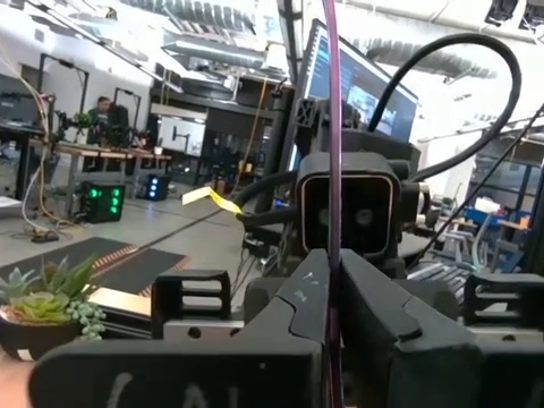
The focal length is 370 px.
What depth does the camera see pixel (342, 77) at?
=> Depth: 3.4 ft.
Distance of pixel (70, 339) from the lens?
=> Roughly 1.7 ft from the viewpoint.
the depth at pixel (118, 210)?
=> The depth is 15.6 ft.
